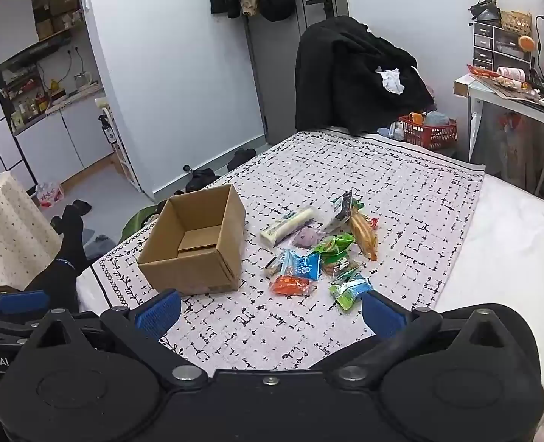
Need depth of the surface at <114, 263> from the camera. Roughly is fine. That's 57 cm.
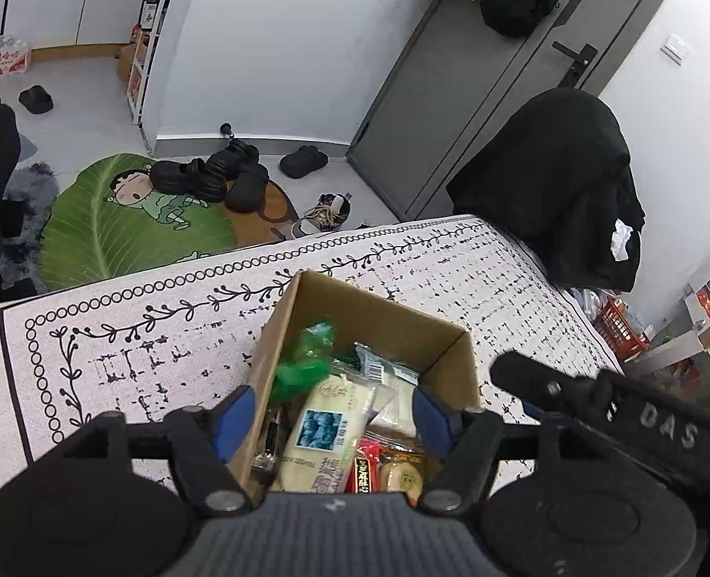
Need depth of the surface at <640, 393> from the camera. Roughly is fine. That's 8 cm.
